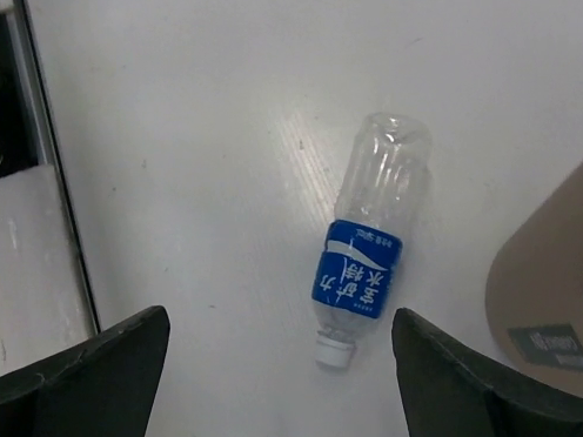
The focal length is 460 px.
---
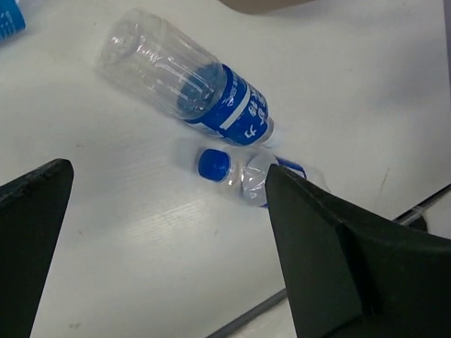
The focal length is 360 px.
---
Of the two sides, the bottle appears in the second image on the left.
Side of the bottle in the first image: right.
